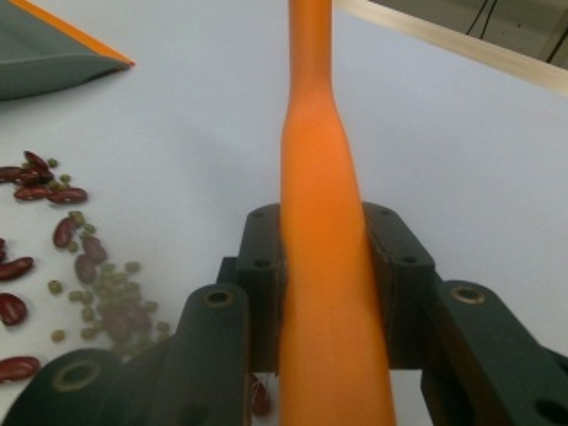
How much extra depth does the point at [480, 151] have over the point at [405, 391]?
(1) 9.1 in
(2) 4.0 in
(3) 13.7 in
(4) 6.0 in
2
how far away is the orange brush located at [316, 134] from the camera in this shot
(1) 3.8 in
(2) 2.2 in
1
How far is the point at [554, 43] from where the picture was taken?
(1) 31.1 in
(2) 45.2 in
2
Give me the depth of the point at [109, 247].
(1) 4.6 in
(2) 14.3 in
(3) 6.7 in
(4) 9.8 in
3
For the log: distance between the orange brush located at [316, 134] and the point at [32, 102]?
(1) 4.5 in
(2) 8.7 in
2
Please compute the straight-line distance between the point at [480, 151] and the point at [377, 181].
(1) 1.5 in
(2) 5.8 in
(3) 3.0 in
3
